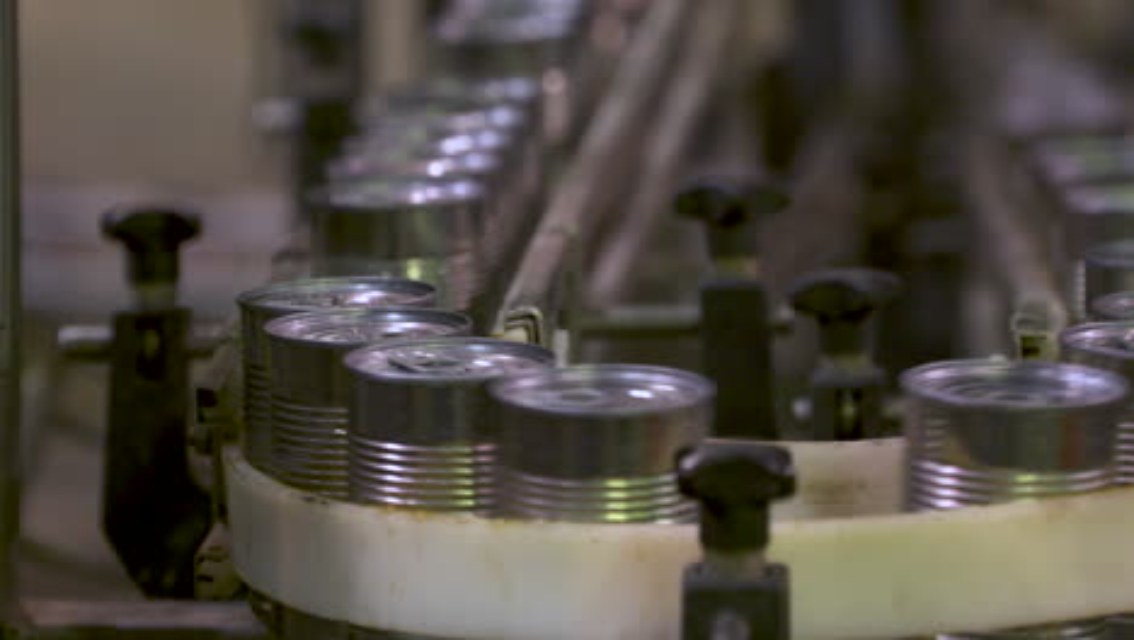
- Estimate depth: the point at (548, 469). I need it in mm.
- Roughly 1020mm.
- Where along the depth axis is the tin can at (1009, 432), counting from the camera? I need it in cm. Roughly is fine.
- Its depth is about 103cm.
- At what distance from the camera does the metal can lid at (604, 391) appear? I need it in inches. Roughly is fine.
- It's 42in away.
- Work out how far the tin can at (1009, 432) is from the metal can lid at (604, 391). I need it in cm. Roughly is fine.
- That's roughly 14cm.
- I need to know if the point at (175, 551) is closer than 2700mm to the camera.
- yes
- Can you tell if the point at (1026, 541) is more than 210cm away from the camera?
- no
